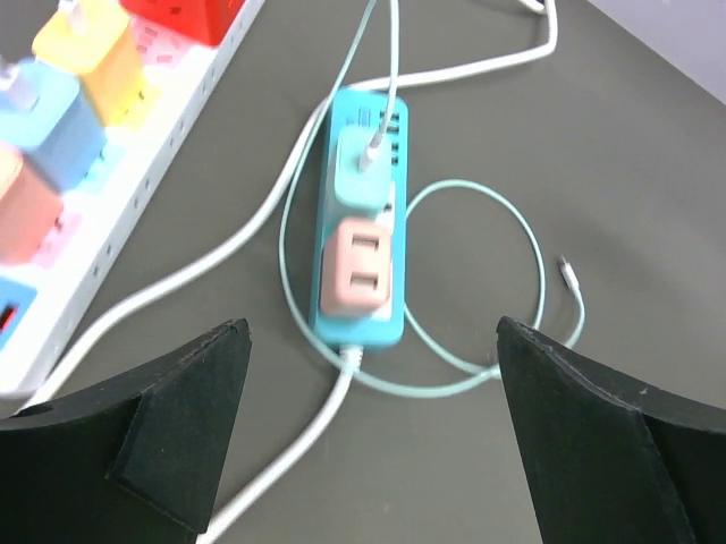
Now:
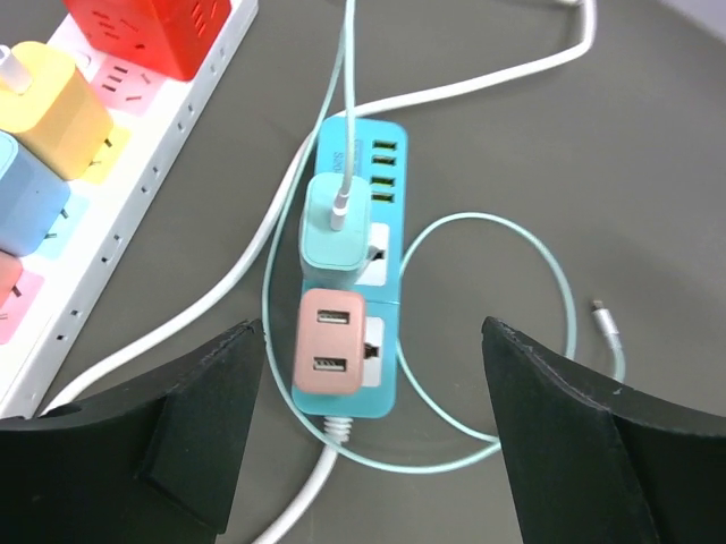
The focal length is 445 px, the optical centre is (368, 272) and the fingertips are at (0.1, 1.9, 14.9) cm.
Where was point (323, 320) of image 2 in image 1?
[356, 246]
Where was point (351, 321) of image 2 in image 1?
[379, 248]
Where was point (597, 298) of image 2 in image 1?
[561, 255]
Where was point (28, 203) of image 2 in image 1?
[76, 141]
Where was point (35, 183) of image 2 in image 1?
[80, 123]
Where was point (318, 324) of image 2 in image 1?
[352, 248]
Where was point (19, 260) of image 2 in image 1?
[61, 194]
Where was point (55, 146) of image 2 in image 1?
[102, 92]
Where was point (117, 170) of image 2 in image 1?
[149, 122]
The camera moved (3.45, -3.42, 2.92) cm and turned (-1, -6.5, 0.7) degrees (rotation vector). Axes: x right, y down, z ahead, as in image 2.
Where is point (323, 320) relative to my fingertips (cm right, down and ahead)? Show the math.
In image 1: (356, 246)
Lens distortion: small
Corrected for the turn = (356, 246) rotated by (1, 6.5, -0.7) degrees = (406, 238)
Shift in x = 406 - 323 = 83 px
Pixels from centre = 406 - 368 = 38 px
Depth = (focal length * move right - pixels from centre * move ahead) / shift = (445 * 3.45 - 38 * 2.92) / 83 = (1535.25 - 110.96) / 83 = 1424.29 / 83 = 17.2 cm
Right of the camera = (x - centre x) * depth / focal length = (323 - 368) * 17.2 / 445 = -1.7 cm
Down from the camera = (y - centre y) * depth / focal length = (320 - 272) * 17.2 / 445 = 1.9 cm
From the fingertips = (right, down, depth) - fingertips = (-1.7, 1.9, 17.2) - (0.1, 1.9, 14.9) = (-1.8, 0.0, 2.3) cm
Would the fingertips close on that exact spot? no
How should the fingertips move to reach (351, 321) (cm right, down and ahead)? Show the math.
In image 1: (379, 248)
Lens distortion: small
Corrected for the turn = (379, 248) rotated by (1, 6.5, -0.7) degrees = (430, 239)
Shift in y = 239 - 321 = -82 px
Pixels from centre = 239 - 272 = -33 px
Depth = (focal length * move down - pixels from centre * move ahead) / shift = (445 * (-3.42) - (-33) * 2.92) / (-82) = (-1521.9 - (-96.36)) / (-82) = -1425.54 / (-82) = 17.4 cm
Right of the camera = (x - centre x) * depth / focal length = (351 - 368) * 17.4 / 445 = -0.7 cm
Down from the camera = (y - centre y) * depth / focal length = (321 - 272) * 17.4 / 445 = 1.9 cm
From the fingertips = (right, down, depth) - fingertips = (-0.7, 1.9, 17.4) - (0.1, 1.9, 14.9) = (-0.8, 0.0, 2.5) cm
Would the fingertips close on that exact spot? no
